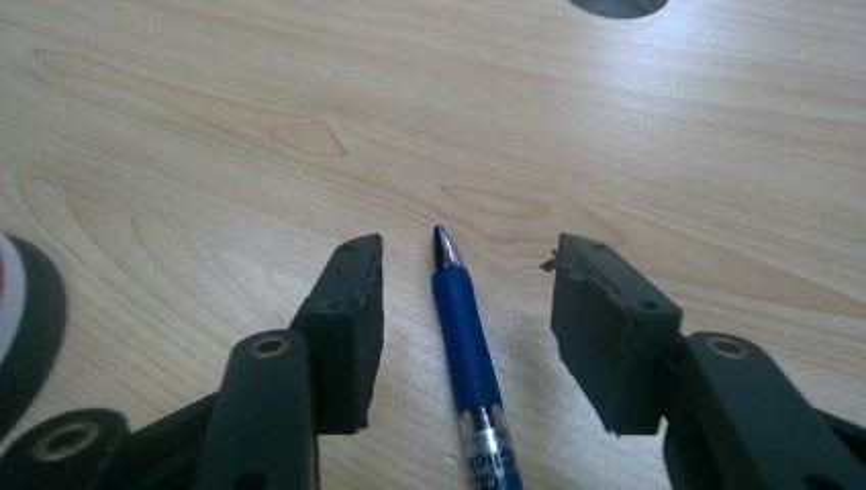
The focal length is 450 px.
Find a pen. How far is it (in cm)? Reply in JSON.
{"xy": [495, 470], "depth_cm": 10.3}
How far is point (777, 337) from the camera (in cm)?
12.5
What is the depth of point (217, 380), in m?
0.123
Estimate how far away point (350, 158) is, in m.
0.159
